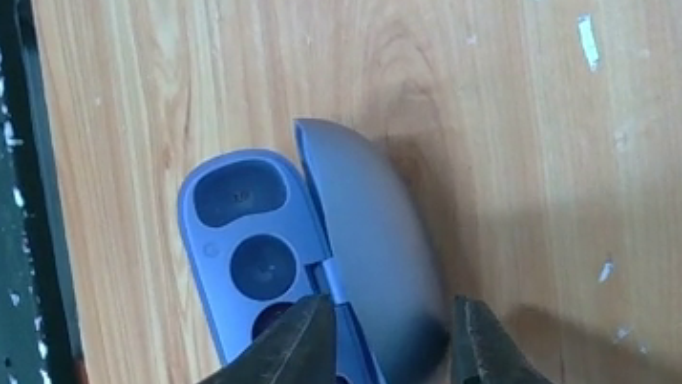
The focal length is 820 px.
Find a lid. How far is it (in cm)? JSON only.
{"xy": [379, 266], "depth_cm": 14.7}
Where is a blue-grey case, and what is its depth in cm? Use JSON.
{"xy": [289, 235], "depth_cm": 15.9}
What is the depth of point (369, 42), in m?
0.169
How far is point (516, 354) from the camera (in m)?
0.109
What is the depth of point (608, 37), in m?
0.132
